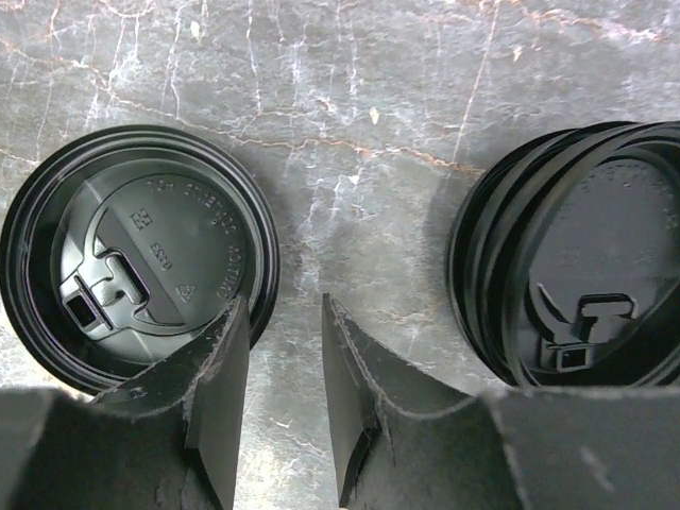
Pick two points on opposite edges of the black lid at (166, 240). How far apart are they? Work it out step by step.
Physical size ~ 9.2 cm
Edges: (2, 291), (268, 209)
Apparent size = sqrt((268 - 2)**2 + (291 - 209)**2) = 278 px
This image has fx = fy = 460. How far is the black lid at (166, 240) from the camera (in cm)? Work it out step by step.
Depth = focal length * physical size / apparent size = 460 * 9.2 / 278 = 15.2 cm
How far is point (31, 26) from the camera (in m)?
0.167
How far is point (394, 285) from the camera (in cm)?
17.4
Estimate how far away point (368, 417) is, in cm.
6.7
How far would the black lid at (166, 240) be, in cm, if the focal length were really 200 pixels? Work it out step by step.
Depth = focal length * physical size / apparent size = 200 * 9.2 / 278 = 6.6 cm
